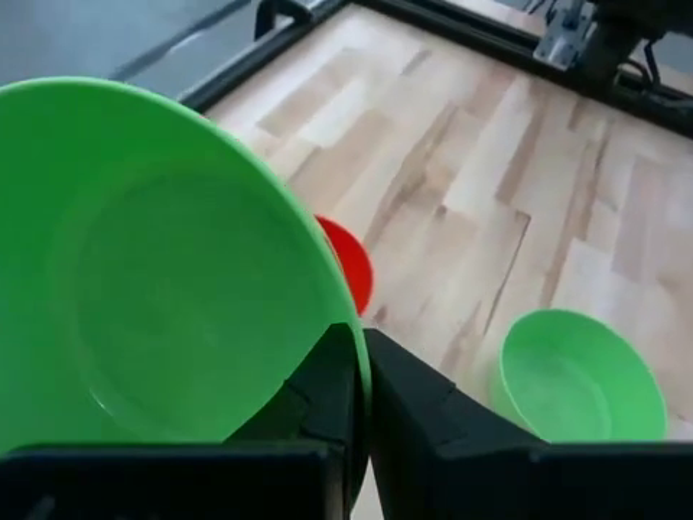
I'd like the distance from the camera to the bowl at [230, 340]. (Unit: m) 0.144 meters.
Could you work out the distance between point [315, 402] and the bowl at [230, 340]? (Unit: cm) I get 8.2 centimeters.
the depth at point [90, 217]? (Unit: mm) About 136 millimeters.
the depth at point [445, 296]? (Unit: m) Roughly 0.425 meters.
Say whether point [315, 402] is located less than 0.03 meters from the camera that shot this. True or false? false
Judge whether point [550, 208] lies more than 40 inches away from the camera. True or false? false
